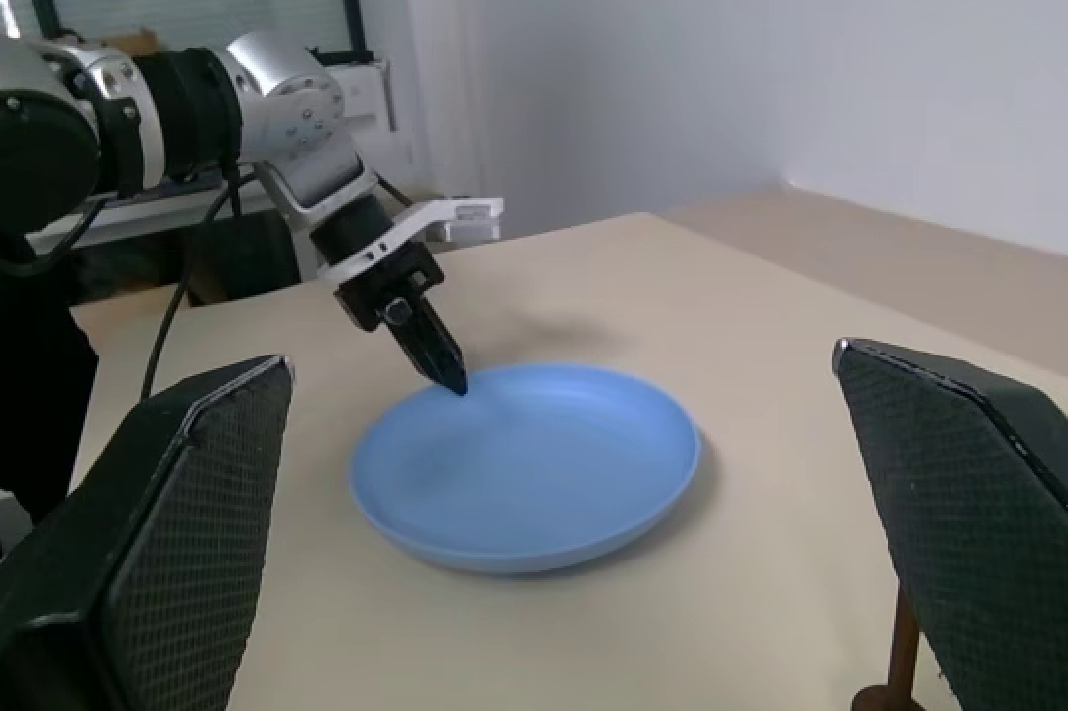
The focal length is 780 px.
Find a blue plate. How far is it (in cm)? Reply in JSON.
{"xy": [539, 472], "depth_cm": 43.5}
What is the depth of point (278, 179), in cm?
44.3
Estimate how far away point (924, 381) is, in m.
0.081
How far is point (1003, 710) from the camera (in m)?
0.070
